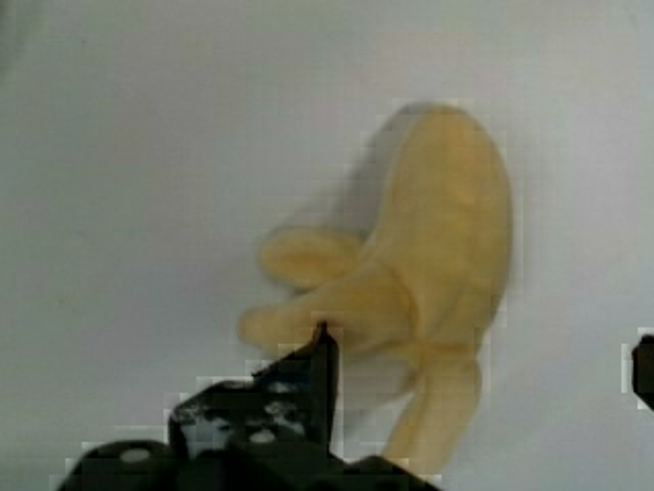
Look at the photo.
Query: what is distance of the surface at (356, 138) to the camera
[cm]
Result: I'd say 20.5 cm.
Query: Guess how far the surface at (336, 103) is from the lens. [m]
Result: Looks like 0.203 m.
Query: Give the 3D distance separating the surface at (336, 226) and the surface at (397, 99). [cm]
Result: Best guess: 4.6 cm.
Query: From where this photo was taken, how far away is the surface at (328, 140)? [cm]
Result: Close to 20.5 cm.
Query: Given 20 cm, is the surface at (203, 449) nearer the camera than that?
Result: Yes
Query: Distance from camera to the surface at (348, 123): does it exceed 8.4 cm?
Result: Yes
